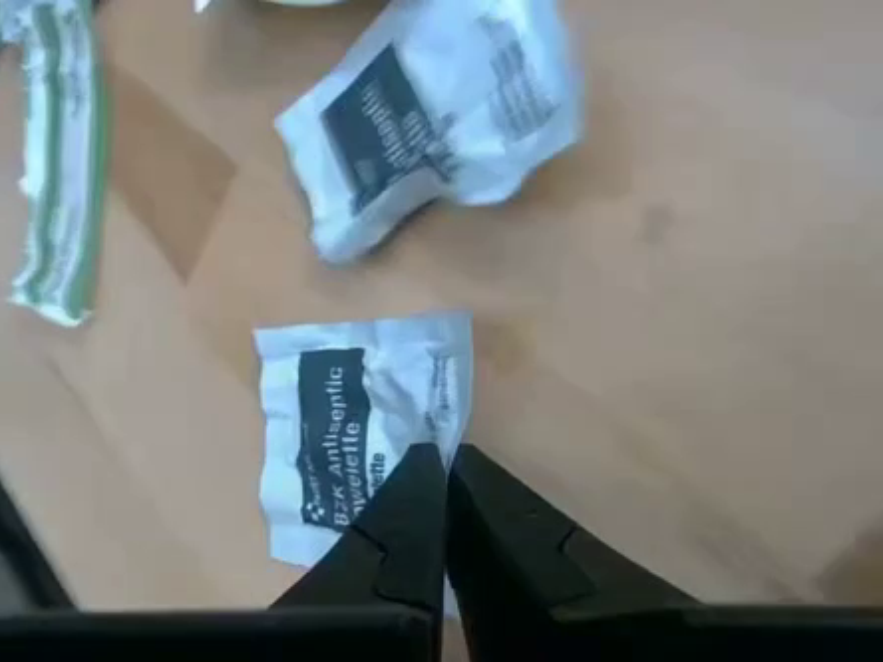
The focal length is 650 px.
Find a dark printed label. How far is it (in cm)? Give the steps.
Location: (331, 394)
Endpoints: (332, 527), (335, 350)
Apparent size = √((335 - 332)² + (527 - 350)²) = 177 px
Physical size ≈ 3.4 cm
Depth = focal length · physical size / apparent size = 650 · 3.4 / 177 = 12.5 cm
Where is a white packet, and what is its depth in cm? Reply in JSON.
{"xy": [366, 380], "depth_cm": 11.9}
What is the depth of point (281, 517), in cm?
13.3
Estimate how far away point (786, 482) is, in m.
0.084
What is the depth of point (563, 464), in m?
0.101
